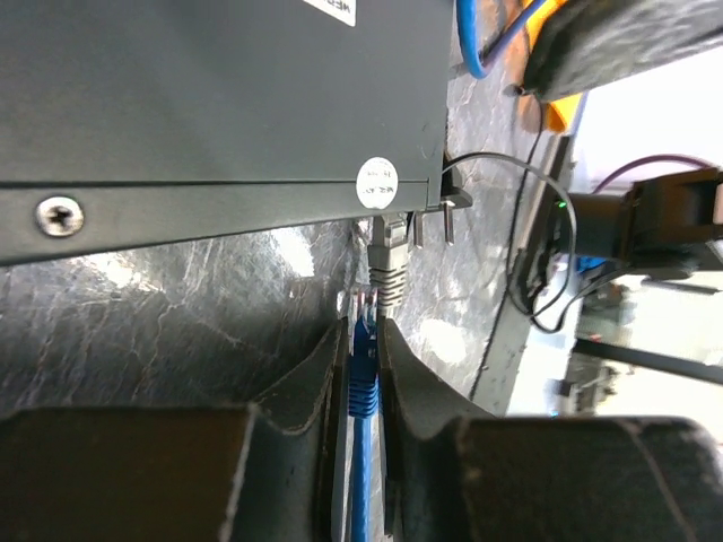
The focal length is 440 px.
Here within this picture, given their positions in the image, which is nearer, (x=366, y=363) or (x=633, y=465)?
(x=633, y=465)

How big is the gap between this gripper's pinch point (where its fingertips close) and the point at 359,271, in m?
0.02

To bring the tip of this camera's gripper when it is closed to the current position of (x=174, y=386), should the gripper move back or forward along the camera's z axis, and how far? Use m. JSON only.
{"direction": "back", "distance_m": 0.050}

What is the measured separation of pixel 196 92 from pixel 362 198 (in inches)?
1.94

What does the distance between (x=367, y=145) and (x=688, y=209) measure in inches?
14.00

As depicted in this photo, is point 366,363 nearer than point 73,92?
No

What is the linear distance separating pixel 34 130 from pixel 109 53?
1.3cm

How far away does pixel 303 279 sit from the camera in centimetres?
13.3

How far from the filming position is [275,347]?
12.7cm

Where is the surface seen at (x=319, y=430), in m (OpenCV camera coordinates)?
(-0.008, 0.025, 0.070)

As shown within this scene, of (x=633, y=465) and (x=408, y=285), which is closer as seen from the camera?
(x=633, y=465)

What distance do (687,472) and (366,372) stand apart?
11.0 cm

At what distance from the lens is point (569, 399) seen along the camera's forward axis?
31.93 inches

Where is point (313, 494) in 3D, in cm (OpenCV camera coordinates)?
(-0.8, 3.1, 6.2)

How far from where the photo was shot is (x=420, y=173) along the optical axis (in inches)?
5.17

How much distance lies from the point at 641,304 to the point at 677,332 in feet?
1.08

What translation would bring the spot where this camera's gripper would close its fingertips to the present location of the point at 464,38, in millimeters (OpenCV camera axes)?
(36, -100, 4)

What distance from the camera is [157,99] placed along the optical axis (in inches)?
2.31

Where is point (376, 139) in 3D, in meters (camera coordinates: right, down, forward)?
(0.002, -0.033, 0.108)

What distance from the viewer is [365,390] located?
0.14 m

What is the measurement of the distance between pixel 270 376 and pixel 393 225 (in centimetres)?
5.9

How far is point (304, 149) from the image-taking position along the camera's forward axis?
8.6 cm

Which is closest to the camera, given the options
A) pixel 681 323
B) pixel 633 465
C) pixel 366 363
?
pixel 633 465

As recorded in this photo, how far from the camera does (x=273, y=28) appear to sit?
2.93 inches

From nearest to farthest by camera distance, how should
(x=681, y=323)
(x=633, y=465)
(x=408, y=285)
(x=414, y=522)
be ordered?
(x=633, y=465)
(x=414, y=522)
(x=408, y=285)
(x=681, y=323)

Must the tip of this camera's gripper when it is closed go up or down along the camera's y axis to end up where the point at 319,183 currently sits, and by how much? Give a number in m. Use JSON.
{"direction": "up", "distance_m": 0.037}

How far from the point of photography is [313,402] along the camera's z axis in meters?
0.08
